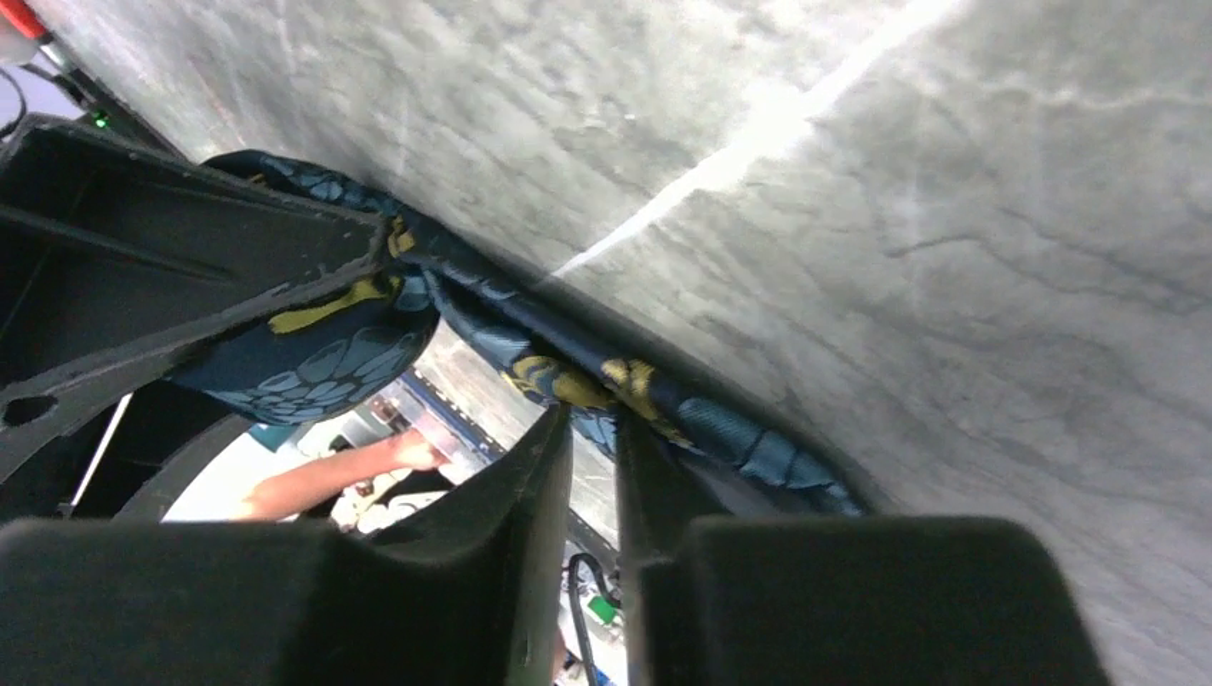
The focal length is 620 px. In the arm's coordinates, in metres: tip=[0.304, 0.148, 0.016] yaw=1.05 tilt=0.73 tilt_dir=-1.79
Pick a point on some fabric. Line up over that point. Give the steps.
Fabric: pixel (296, 368)
Where the gripper would land: (593, 417)
Offset right in the picture ~ -0.063 m
Offset up in the picture ~ 0.004 m
Picture right, in the arm's axes = (cos(yaw), sin(yaw)) = (cos(1.05), sin(1.05)) = (0.498, 0.867)
Picture up, in the arm's axes = (-sin(yaw), cos(yaw)) = (-0.867, 0.498)
Move = offset right * picture right + offset up * picture up = -0.063 * (0.498, 0.867) + 0.004 * (-0.867, 0.498) = (-0.035, -0.053) m
Target = tip + move = (0.304, 0.148) + (-0.035, -0.053) = (0.269, 0.095) m
Distance to move = sqrt((-0.035)**2 + (-0.053)**2) = 0.064 m
Lined up already (within 0.02 m)? 0.064 >= 0.02, so no
